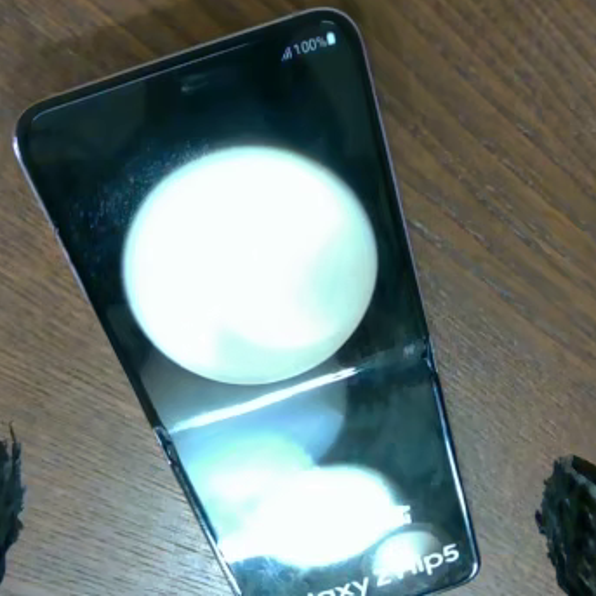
**How far must the fingertips go to be at the phone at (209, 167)? Roughly is fine. Tell me briefly.**
Close to 6 cm.

